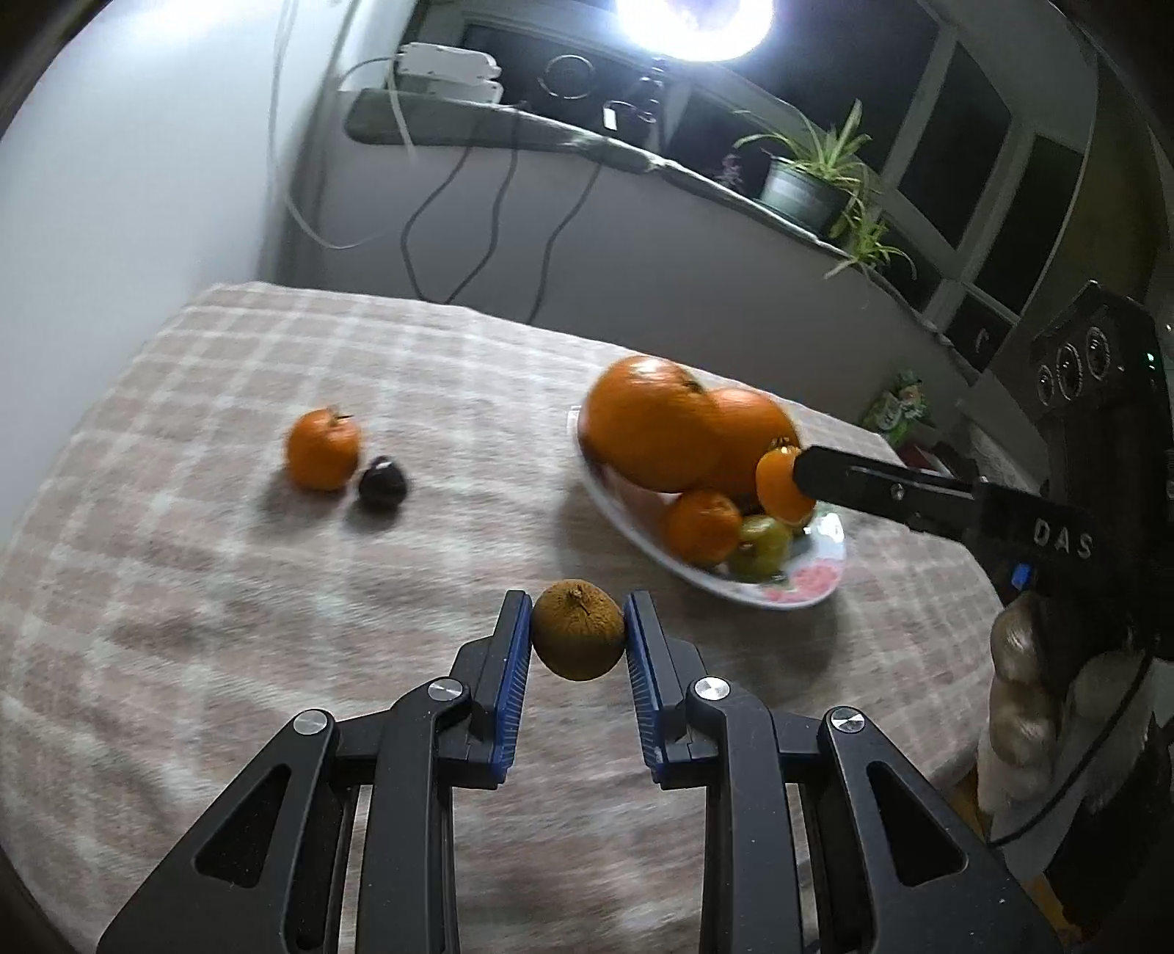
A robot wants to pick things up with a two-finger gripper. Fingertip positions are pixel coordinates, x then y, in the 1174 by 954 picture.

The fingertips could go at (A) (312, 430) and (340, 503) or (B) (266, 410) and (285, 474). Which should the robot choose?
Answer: A

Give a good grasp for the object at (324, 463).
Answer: [[250, 487], [394, 442]]

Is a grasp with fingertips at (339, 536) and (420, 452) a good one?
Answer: Yes

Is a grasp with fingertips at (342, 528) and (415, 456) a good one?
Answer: Yes

